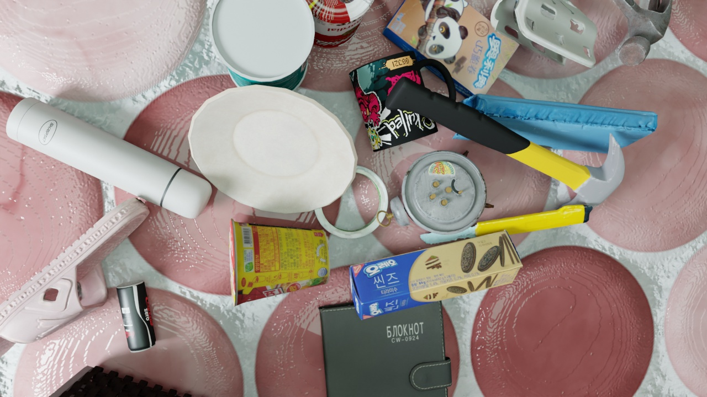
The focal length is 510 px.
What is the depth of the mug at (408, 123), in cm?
61.0
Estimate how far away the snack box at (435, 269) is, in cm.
63.2
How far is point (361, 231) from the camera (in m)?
0.63
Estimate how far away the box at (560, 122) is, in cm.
63.2
